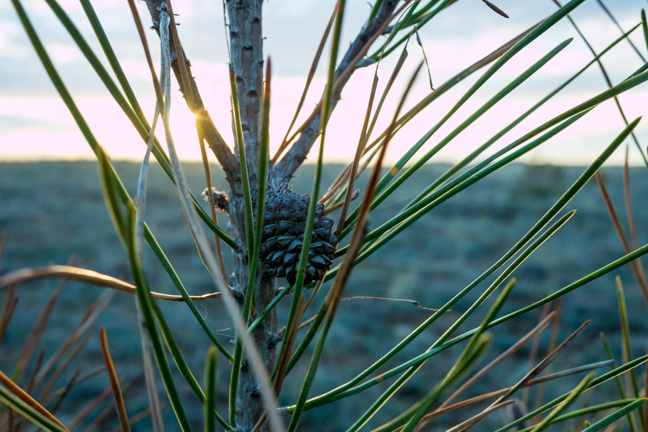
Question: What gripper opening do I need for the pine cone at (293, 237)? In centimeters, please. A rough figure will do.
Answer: 4 cm.

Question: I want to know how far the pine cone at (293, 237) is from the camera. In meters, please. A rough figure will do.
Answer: 0.22 m.

